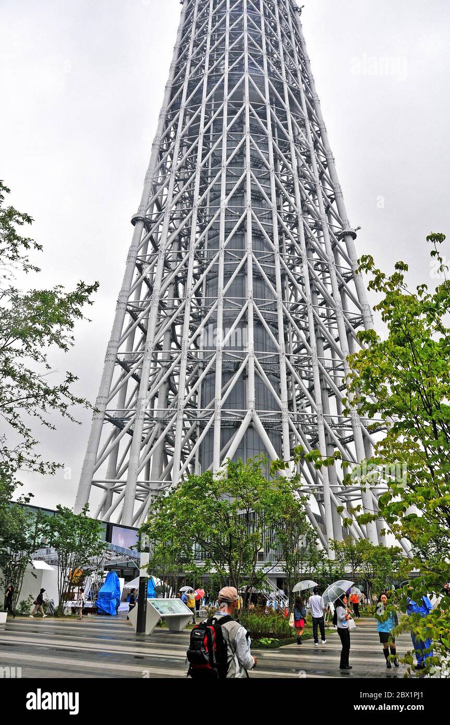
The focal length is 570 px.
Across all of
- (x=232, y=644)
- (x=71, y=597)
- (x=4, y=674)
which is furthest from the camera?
(x=71, y=597)

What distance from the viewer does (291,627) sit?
2269cm

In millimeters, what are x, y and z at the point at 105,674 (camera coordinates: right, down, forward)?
(-2143, 5590, 10172)

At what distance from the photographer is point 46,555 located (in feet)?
108

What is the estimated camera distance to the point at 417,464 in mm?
6633

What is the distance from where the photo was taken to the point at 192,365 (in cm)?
4956

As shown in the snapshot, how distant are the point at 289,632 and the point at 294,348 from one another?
3616cm

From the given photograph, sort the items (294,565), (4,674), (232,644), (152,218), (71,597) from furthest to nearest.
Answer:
(152,218)
(71,597)
(294,565)
(4,674)
(232,644)

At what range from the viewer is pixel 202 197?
160ft

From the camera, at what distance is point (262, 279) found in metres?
51.7

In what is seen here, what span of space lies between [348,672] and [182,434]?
30.4m

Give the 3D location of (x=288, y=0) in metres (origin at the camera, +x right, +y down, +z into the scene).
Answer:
(7.37, -41.90, 65.69)

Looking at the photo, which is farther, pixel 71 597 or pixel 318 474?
pixel 318 474

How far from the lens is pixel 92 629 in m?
22.0

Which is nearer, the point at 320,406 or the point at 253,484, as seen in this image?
the point at 253,484

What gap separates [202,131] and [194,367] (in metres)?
21.5

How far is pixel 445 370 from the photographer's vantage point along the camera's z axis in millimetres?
6691

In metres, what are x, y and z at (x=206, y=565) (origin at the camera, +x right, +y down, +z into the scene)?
(-0.67, 7.19, 20.12)

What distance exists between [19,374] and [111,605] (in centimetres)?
2329

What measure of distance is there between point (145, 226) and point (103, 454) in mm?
22179

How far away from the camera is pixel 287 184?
5722cm

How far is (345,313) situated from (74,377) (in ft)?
127

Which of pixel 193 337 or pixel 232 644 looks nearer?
pixel 232 644
